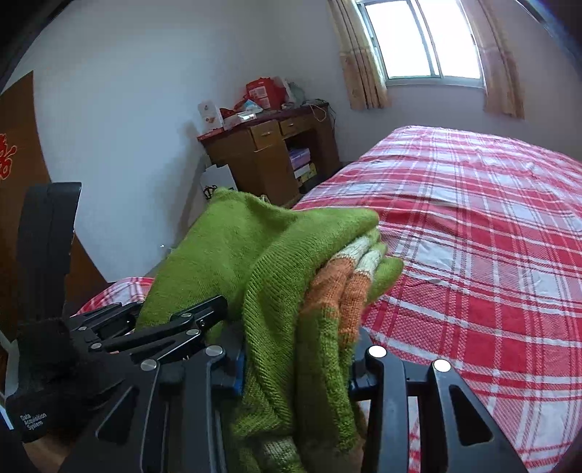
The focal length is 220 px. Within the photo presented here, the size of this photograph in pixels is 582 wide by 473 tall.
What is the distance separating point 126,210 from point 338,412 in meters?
1.649

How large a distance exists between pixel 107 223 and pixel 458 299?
66.30 inches

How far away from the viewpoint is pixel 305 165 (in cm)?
181.0

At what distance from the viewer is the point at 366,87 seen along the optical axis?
147.5cm

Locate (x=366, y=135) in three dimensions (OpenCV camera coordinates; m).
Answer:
(0.704, -1.093, 1.857)

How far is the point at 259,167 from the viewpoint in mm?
1393

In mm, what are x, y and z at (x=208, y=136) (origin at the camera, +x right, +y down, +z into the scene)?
(-624, -832, 1414)

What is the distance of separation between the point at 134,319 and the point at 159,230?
1566 millimetres

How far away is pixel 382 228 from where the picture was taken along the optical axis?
26.3 centimetres

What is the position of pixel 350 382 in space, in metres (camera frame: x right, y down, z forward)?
(0.021, 0.049, 0.071)

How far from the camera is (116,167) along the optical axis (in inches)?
42.01

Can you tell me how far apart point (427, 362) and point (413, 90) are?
6.917 feet

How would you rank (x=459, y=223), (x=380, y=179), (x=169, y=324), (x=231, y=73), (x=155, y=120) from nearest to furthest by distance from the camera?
(x=169, y=324) < (x=459, y=223) < (x=380, y=179) < (x=155, y=120) < (x=231, y=73)

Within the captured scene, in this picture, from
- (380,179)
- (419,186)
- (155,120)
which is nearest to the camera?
(419,186)

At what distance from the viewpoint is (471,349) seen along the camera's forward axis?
11.9cm

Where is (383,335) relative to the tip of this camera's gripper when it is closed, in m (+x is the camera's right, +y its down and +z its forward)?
(0.070, 0.031, 0.028)

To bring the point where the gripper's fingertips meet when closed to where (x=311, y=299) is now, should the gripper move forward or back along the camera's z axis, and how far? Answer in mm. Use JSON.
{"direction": "back", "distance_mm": 30}

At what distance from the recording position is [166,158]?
1.355m

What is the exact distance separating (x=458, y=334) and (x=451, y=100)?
6.760 feet

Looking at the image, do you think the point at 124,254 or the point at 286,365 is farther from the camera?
the point at 124,254

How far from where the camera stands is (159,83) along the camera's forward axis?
1106 mm

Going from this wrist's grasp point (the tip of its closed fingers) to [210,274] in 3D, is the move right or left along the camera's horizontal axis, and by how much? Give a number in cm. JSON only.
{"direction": "left", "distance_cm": 6.2}

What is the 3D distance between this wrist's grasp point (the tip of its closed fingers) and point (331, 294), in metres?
0.039

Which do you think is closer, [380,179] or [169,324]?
[169,324]

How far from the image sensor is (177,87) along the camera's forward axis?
1230 millimetres

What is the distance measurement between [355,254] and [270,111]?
66.21 inches

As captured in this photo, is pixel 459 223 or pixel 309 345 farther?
pixel 459 223
